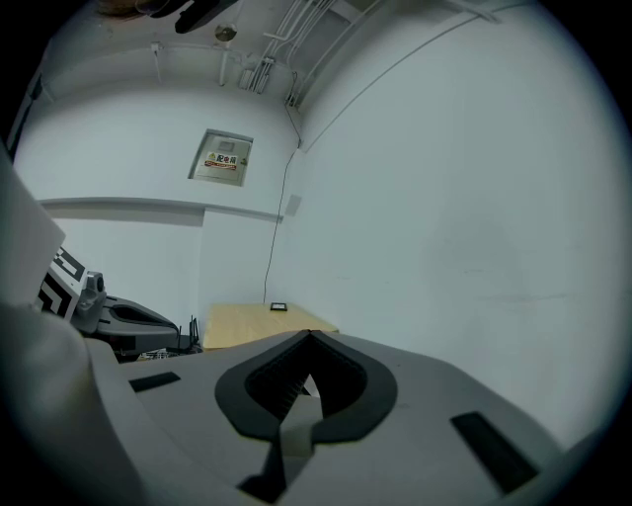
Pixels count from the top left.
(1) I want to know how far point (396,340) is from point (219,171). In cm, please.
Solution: 159.2
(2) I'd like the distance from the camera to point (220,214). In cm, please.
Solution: 104.9
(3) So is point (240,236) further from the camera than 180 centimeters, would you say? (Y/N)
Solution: N
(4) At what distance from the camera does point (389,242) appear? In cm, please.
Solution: 53.1
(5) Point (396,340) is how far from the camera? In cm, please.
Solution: 45.0
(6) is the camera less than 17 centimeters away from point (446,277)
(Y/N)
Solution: N
